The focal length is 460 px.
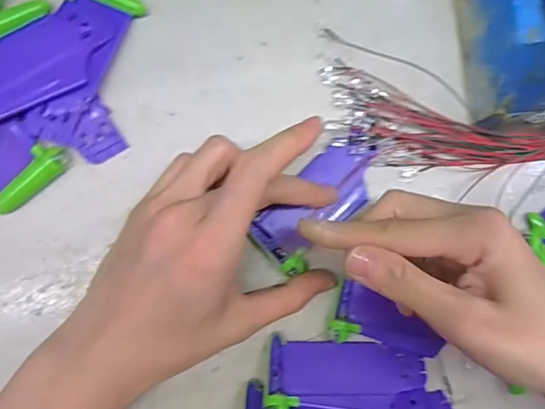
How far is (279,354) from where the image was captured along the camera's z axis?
252 mm

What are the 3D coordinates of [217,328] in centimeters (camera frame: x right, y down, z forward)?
(-2.5, 5.8, 22.0)

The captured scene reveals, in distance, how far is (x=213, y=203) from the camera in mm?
204

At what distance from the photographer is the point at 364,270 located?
202 millimetres

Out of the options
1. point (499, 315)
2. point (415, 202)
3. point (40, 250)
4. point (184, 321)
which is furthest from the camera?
point (40, 250)

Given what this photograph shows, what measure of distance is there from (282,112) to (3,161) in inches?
5.84

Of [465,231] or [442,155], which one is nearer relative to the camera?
[465,231]

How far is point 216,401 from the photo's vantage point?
254 millimetres

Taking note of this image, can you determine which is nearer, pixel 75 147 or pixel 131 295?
pixel 131 295

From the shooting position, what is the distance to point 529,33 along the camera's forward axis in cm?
23.5

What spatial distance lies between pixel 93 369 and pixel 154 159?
0.371 ft

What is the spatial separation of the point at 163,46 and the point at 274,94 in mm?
67

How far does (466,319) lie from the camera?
0.182 meters

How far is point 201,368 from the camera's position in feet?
0.834

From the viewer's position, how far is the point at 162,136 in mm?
266

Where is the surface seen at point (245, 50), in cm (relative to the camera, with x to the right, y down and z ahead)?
(-1.5, -9.0, 27.4)

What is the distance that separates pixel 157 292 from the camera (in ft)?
0.677

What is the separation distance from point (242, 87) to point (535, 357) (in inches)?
7.97

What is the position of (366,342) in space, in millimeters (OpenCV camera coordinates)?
(54, 80, 262)

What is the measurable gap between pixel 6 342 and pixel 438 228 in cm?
21.9

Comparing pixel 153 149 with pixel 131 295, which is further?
pixel 153 149

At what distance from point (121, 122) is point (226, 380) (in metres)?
0.152

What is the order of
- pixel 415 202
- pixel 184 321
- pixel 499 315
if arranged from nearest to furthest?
1. pixel 499 315
2. pixel 184 321
3. pixel 415 202
